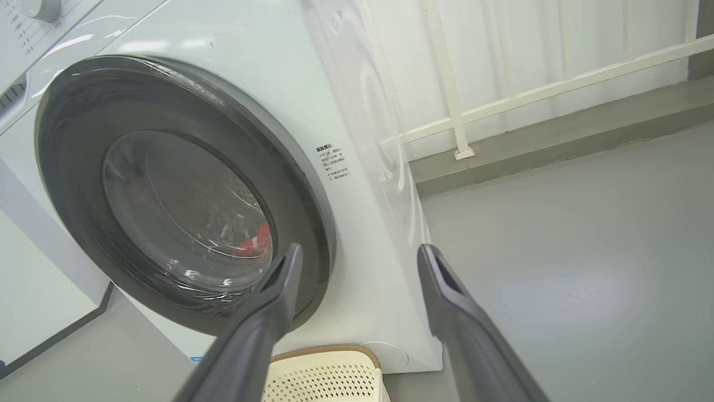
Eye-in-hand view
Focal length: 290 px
Question: How long would a straight line from the white railing seen at x=507, y=103 to the cream basket seen at x=326, y=378 be? I need it in cm.
Answer: ~102.9 centimetres

Question: Distance of the spot at pixel x=625, y=142 relative to the white washing machine seen at x=219, y=63? I need it in cm.
Answer: Close to 120.6 centimetres.

Question: distance camera the white washing machine seen at x=219, y=63
I need it in cm.
Answer: 32.2 centimetres or so.

Question: Report the depth value at the white railing seen at x=507, y=103. I need it in cm.
Answer: Estimated at 103.9 centimetres.

Question: Does the cream basket seen at x=326, y=378 fall at a range of less than 130 centimetres from the camera? (yes/no)
Answer: Yes.

